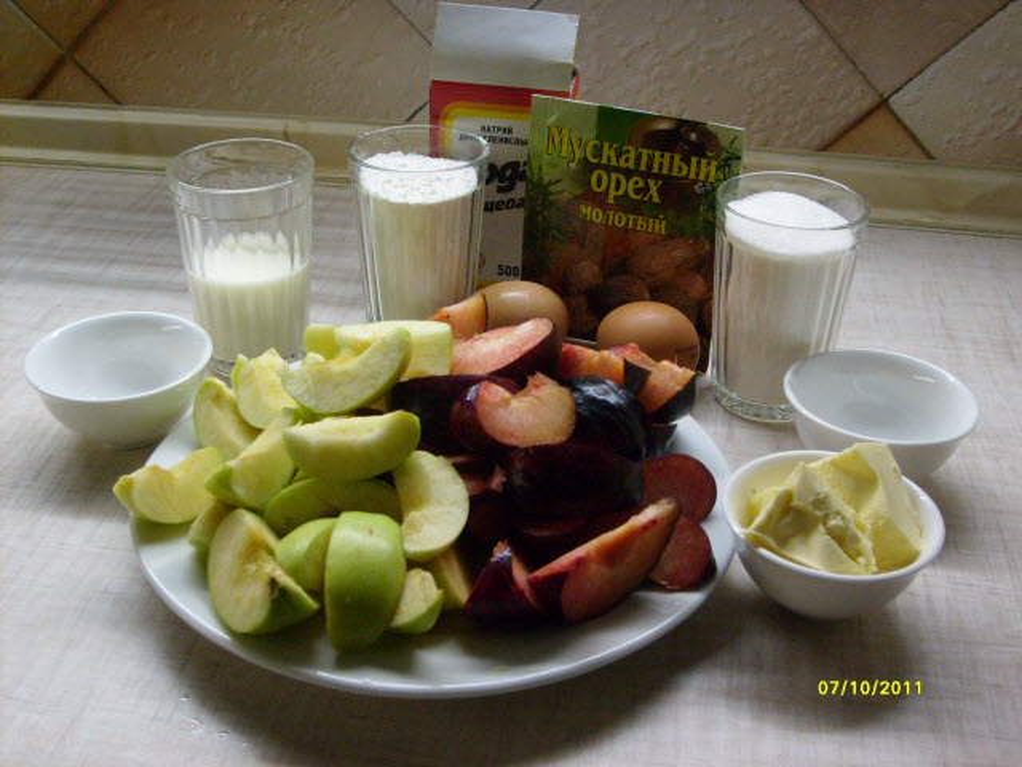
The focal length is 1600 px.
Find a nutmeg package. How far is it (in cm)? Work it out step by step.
Position in the image: (625, 208)
Opposite edges: (599, 106), (705, 358)
Apparent size = √((705 − 599)² + (358 − 106)²) = 273 px
Actual size ≈ 14.8 cm
Depth = focal length × actual size / apparent size = 1600 × 14.8 / 273 = 86.7 cm
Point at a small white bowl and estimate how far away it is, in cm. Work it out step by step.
Position in the image: (810, 580)
Opposite edges: (724, 510), (907, 585)
Apparent size = √((907 − 724)² + (585 − 510)²) = 198 px
Actual size ≈ 8.2 cm
Depth = focal length × actual size / apparent size = 1600 × 8.2 / 198 = 66.3 cm
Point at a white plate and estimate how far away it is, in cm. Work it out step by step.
Position in the image: (452, 638)
Opposite edges: (160, 595), (682, 619)
Apparent size = √((682 − 160)² + (619 − 595)²) = 523 px
Actual size ≈ 21.0 cm
Depth = focal length × actual size / apparent size = 1600 × 21.0 / 523 = 64.2 cm
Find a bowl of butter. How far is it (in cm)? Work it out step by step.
Position in the image: (831, 528)
Opposite edges: (724, 512), (942, 544)
Apparent size = √((942 − 724)² + (544 − 512)²) = 220 px
Actual size ≈ 9.1 cm
Depth = focal length × actual size / apparent size = 1600 × 9.1 / 220 = 66.2 cm
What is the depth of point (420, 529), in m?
0.661
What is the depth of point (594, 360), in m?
0.764
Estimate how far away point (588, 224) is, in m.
0.876
